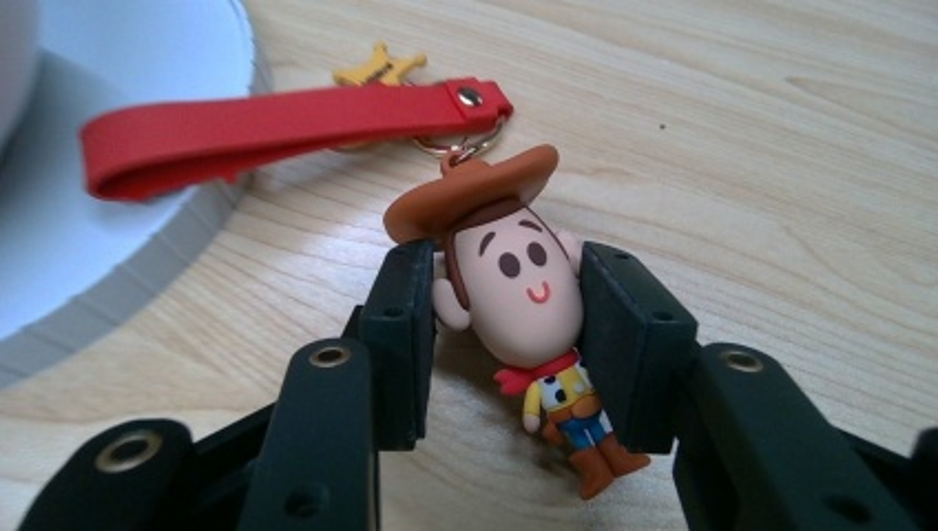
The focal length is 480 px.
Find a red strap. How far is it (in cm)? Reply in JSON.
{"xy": [275, 127], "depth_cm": 11.5}
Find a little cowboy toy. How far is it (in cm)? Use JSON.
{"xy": [520, 299], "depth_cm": 8.3}
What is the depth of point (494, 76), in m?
0.157
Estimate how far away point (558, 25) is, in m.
0.170
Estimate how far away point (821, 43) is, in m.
0.170
